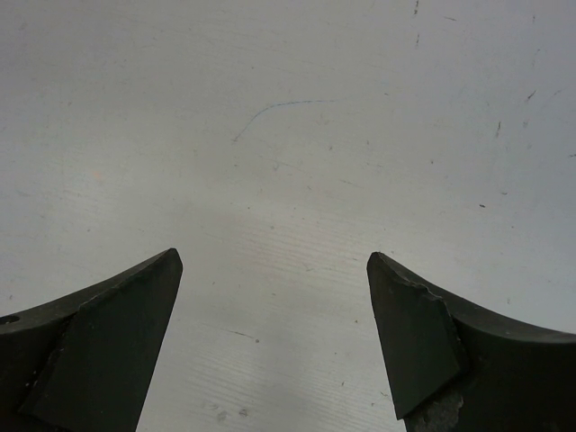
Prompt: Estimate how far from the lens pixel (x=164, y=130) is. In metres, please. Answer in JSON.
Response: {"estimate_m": 0.286}

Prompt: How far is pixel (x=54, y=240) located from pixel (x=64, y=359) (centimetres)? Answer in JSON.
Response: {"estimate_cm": 23.3}

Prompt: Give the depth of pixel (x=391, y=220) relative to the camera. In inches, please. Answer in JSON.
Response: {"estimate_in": 10.7}

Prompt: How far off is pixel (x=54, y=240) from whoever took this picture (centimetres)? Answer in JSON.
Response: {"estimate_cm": 26.6}

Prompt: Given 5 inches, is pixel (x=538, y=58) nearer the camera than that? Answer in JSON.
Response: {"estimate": false}

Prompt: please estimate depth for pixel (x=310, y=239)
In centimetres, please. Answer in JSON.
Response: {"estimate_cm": 26.8}

